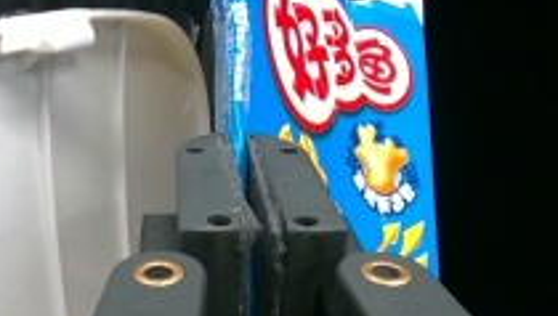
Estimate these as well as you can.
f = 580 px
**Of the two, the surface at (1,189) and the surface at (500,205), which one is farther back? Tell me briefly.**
It's the surface at (500,205).

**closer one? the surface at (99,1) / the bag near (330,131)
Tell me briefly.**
The bag near (330,131) is nearer.

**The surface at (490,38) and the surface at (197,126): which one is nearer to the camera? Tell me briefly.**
The surface at (197,126), I think.

